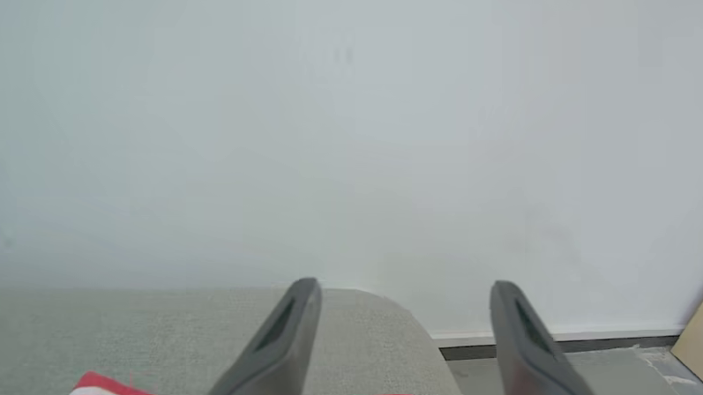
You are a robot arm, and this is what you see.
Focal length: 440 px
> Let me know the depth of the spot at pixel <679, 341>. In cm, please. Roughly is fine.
90 cm from the camera.
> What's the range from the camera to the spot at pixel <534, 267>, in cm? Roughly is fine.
I'd say 77 cm.
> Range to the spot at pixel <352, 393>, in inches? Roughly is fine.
Its depth is about 12 in.
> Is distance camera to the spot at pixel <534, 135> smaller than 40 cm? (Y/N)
N.
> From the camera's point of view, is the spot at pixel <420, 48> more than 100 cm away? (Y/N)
N.
